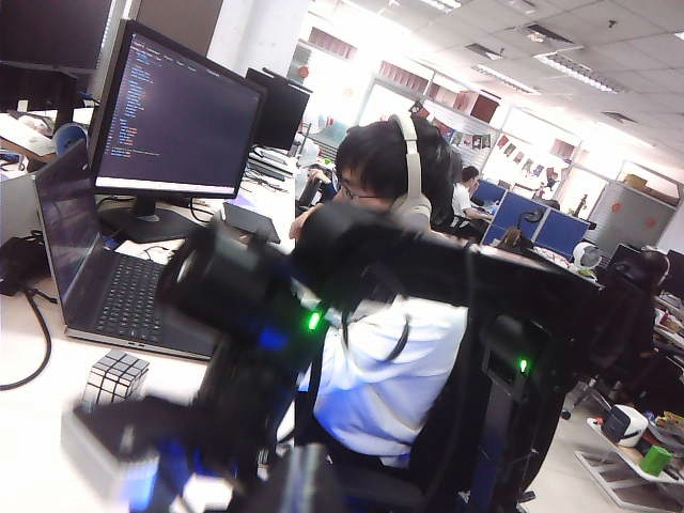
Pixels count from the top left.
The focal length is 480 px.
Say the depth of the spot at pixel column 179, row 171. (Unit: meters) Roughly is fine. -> roughly 1.3m
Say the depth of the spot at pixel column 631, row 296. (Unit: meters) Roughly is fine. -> roughly 3.1m
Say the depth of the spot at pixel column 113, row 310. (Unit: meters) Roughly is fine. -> roughly 0.9m
